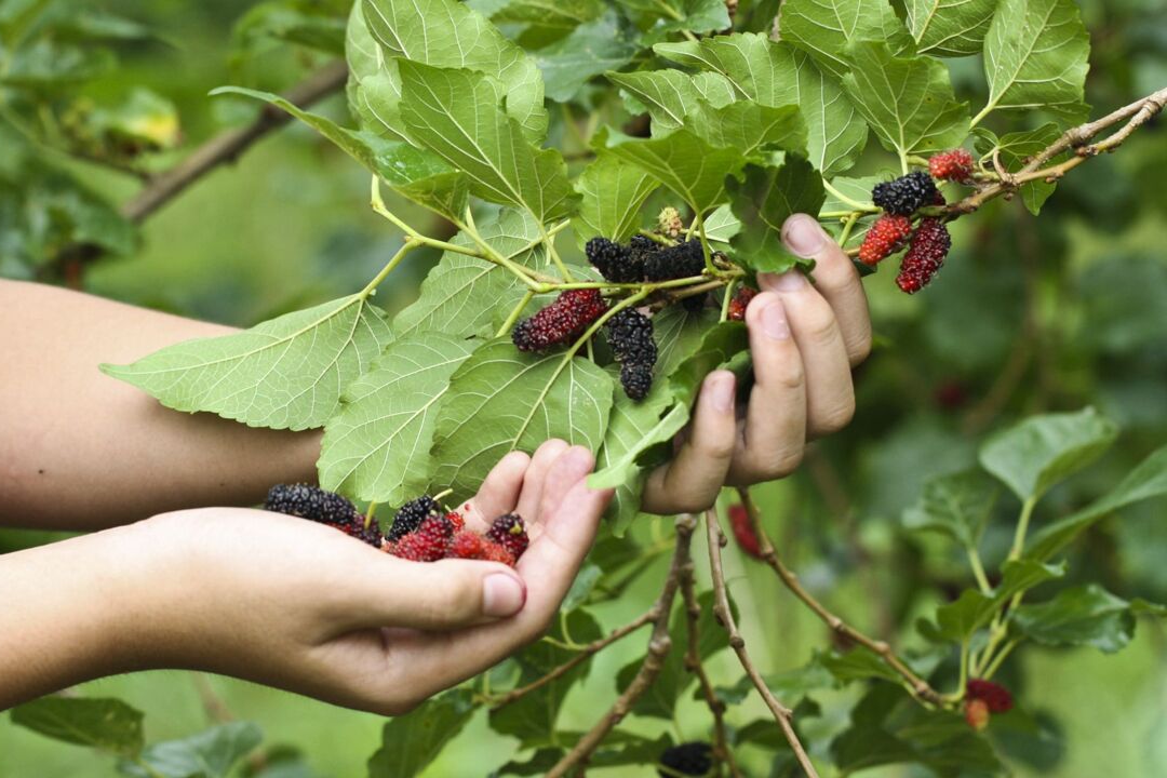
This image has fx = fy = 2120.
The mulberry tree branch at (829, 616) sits 674 mm from the camera.
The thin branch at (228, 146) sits 929 mm from the camera.
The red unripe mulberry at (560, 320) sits 588 mm from the camera.
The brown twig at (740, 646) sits 614 mm from the camera.
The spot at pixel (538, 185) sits 571 mm from the camera.
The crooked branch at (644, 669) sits 662 mm from the camera.
